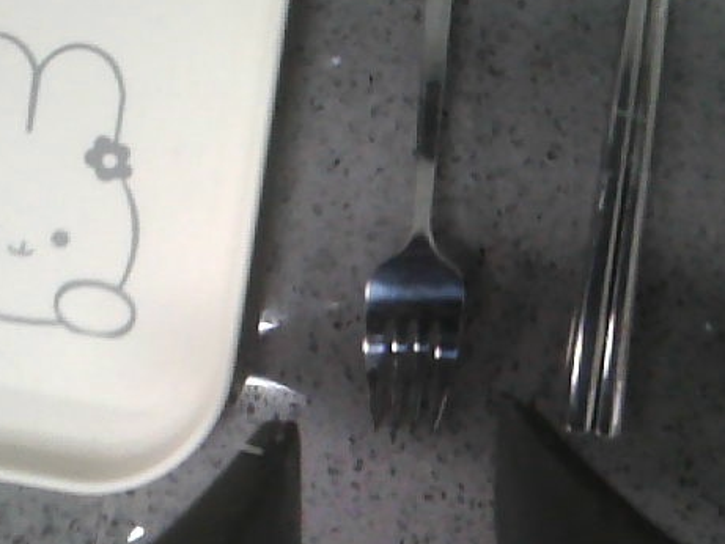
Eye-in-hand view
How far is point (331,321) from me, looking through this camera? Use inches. Point (331,321) sits about 8.0 inches away.
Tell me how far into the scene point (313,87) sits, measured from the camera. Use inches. Looks like 7.8 inches.
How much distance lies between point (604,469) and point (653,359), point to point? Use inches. Looks like 1.2 inches.
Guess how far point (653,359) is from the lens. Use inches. About 7.9 inches from the camera.
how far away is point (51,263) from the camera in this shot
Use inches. Close to 8.0 inches.
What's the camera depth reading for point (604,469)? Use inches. Approximately 8.0 inches.
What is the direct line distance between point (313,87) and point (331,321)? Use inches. Looks like 2.4 inches.
